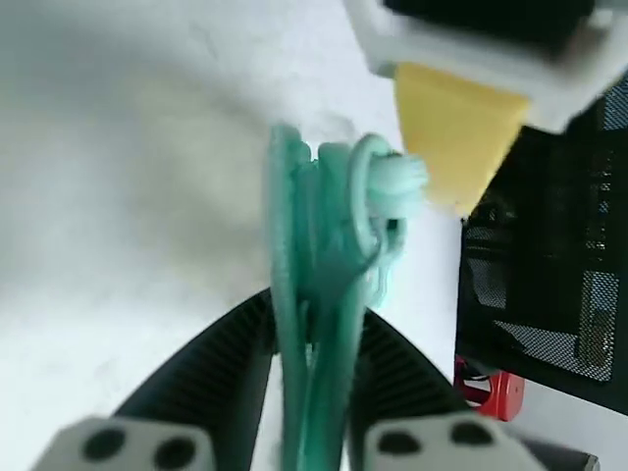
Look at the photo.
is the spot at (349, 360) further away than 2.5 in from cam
Yep
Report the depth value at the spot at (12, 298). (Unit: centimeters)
18.3 cm
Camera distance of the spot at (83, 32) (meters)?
0.196 m
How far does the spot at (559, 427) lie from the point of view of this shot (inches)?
73.0 in
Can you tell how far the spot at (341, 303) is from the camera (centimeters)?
11.0 cm
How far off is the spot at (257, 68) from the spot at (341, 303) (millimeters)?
217 mm
